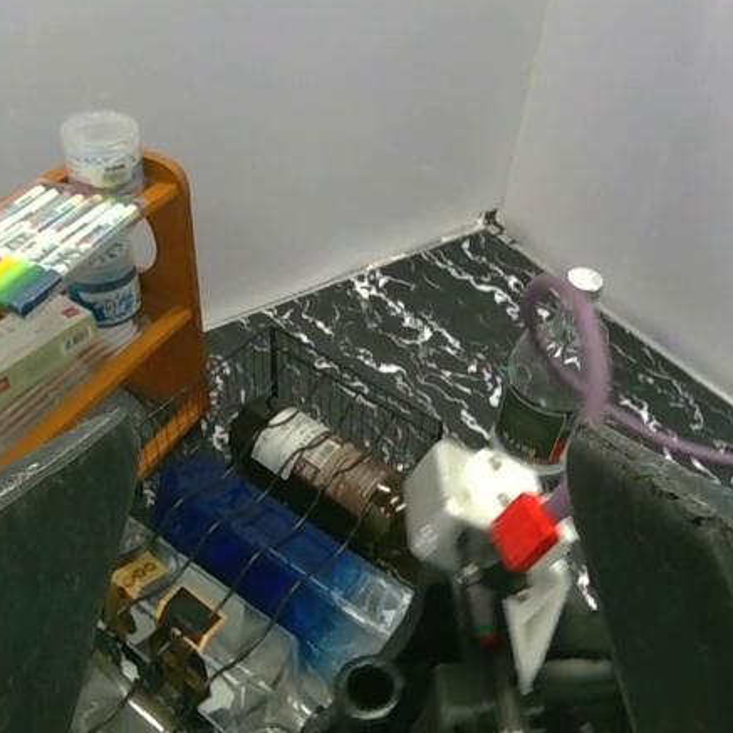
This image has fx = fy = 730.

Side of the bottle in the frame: right.
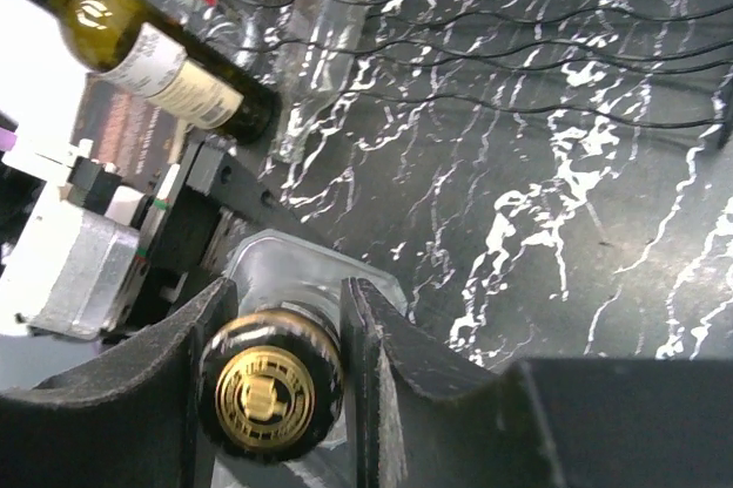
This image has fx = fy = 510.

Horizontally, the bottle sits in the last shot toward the left.
